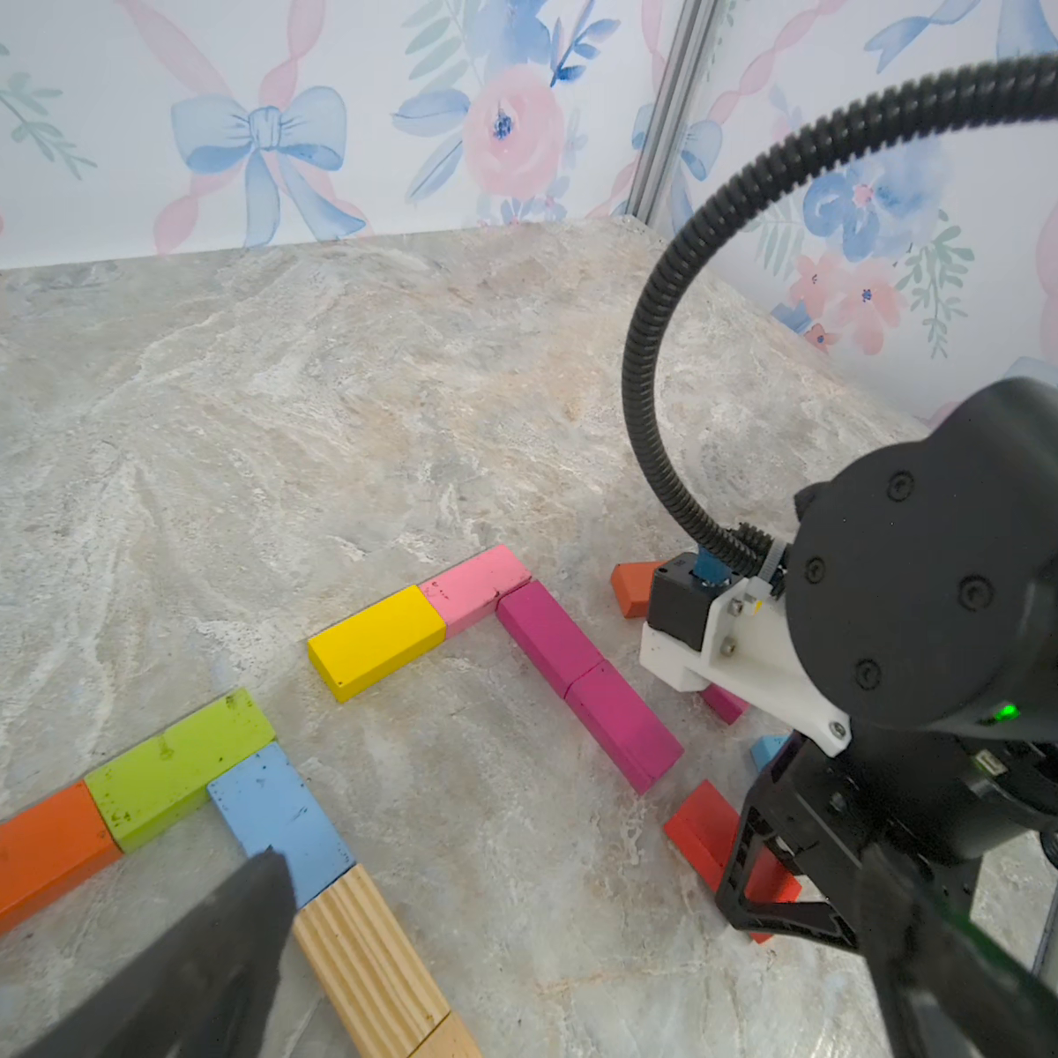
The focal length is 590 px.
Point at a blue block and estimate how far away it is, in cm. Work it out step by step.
Location: (279, 809)
Opposite edges: (239, 764), (324, 890)
Size in pixels = √((324 − 239)² + (890 − 764)²) = 152 px
True size ≈ 5.7 cm
Distance = focal length × true size / size in pixels = 590 × 5.7 / 152 = 22.1 cm
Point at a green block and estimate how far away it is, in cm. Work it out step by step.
Location: (178, 769)
Opposite edges: (162, 733), (202, 800)
Size in pixels = √((202 − 162)² + (800 − 733)²) = 78 px
True size ≈ 3.0 cm
Distance = focal length × true size / size in pixels = 590 × 3.0 / 78 = 22.7 cm
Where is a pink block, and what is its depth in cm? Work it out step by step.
Location: (474, 586)
Opposite edges: (436, 611), (522, 565)
Size in pixels = √((522 − 436)² + (611 − 565)²) = 98 px
True size ≈ 5.4 cm
Distance = focal length × true size / size in pixels = 590 × 5.4 / 98 = 32.5 cm
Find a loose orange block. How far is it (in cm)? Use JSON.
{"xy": [630, 586], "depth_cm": 34.9}
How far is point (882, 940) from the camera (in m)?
0.09
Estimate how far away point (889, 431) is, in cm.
58.0
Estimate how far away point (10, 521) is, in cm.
28.9
